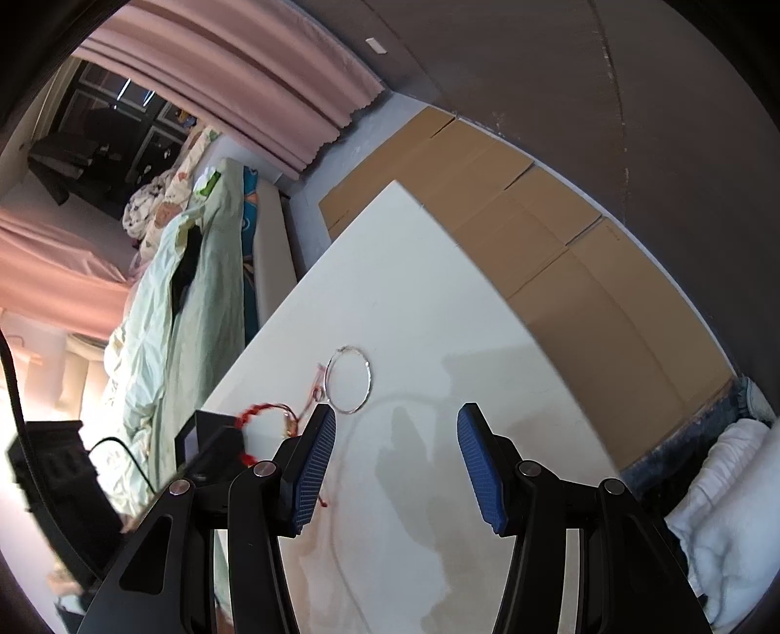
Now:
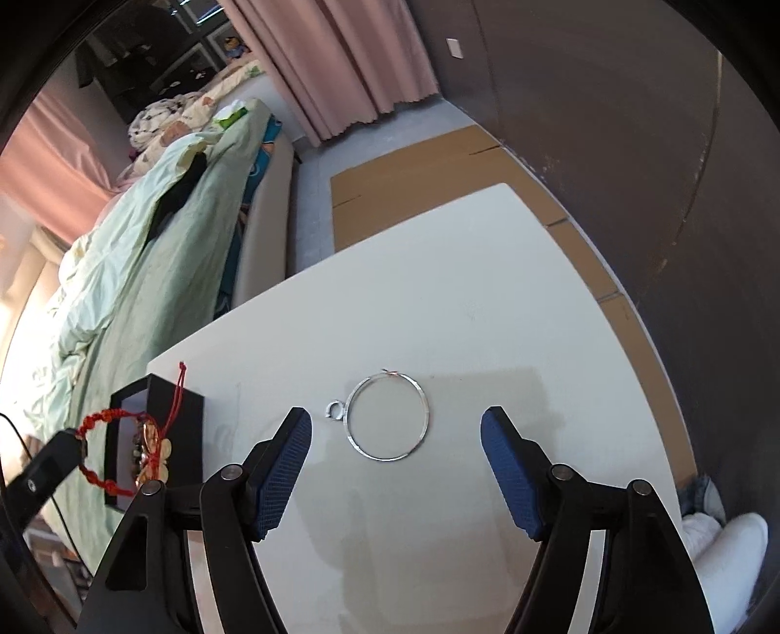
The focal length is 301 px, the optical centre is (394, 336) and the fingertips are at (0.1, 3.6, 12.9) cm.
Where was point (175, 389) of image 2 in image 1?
[217, 417]
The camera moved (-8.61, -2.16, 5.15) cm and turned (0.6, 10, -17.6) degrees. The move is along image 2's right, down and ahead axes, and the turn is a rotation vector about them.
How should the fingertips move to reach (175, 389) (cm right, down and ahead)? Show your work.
Match in image 1: (217, 417)
Lens distortion: significant, but it mostly cancels in the depth
Corrected for the turn = (217, 417) rotated by (-0.6, -10, 17.6) degrees = (117, 358)
Parallax in x = 117 - 175 = -58 px
Pixels from centre = 117 - 394 = -277 px
Depth = (focal length * move right - pixels from centre * move ahead) / parallax = (301 * (-8.61) - (-277) * 5.15) / (-58) = (-2591.61 - (-1426.55)) / (-58) = -1165.06 / (-58) = 20.1 cm
Right of the camera: about -18.4 cm
Down from the camera: about 4.5 cm
Offset = (right, down, depth) - fingertips = (-18.4, 4.5, 20.1) - (0.1, 3.6, 12.9) = (-18.5, 0.9, 7.2) cm
Is that point where the fingertips would close? no
